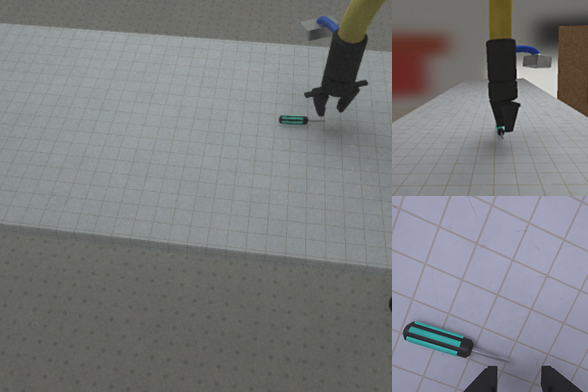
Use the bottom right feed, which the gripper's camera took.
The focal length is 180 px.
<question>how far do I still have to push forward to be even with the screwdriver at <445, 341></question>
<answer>1.3 cm</answer>
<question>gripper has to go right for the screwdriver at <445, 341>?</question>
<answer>Nope</answer>
